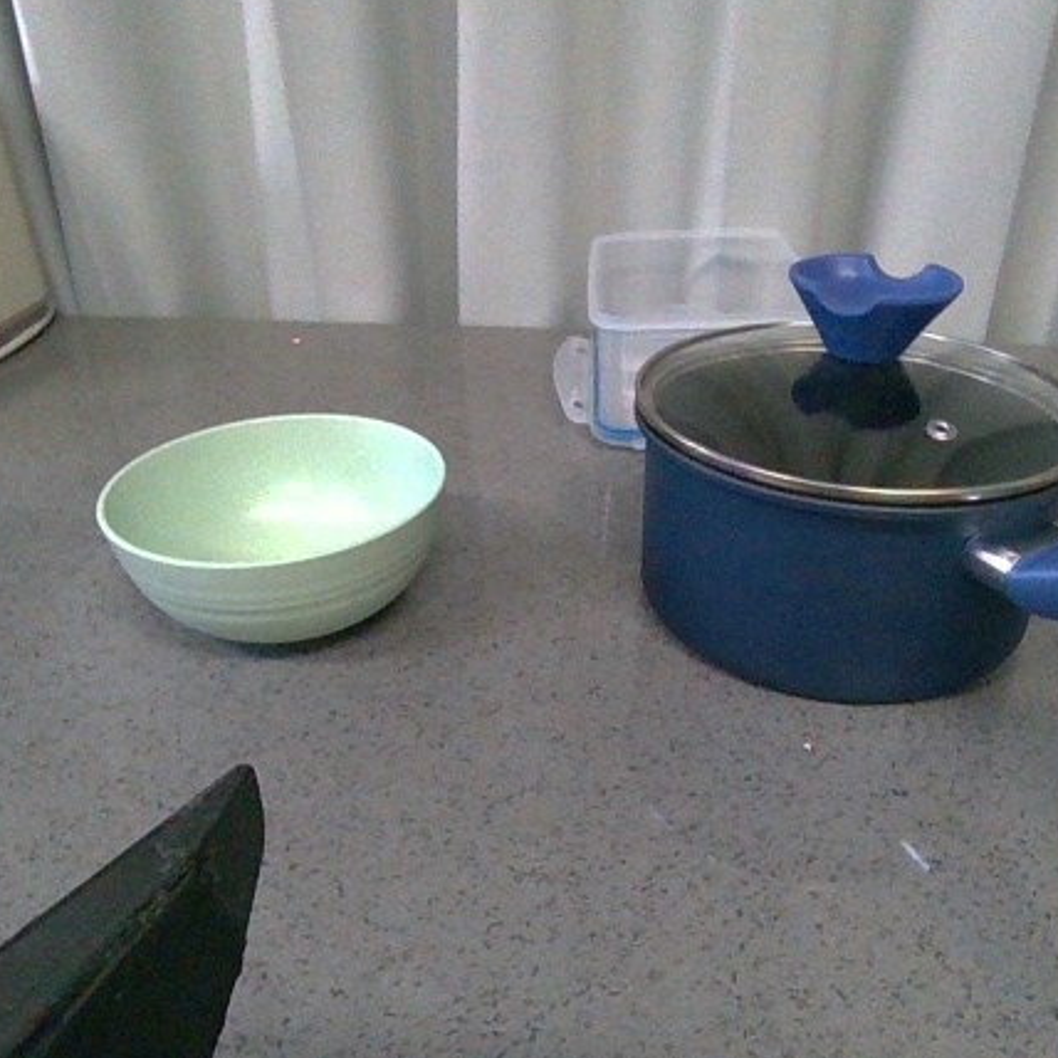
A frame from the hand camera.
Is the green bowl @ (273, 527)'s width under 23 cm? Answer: Yes
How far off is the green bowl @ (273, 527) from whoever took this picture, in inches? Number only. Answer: 17.6
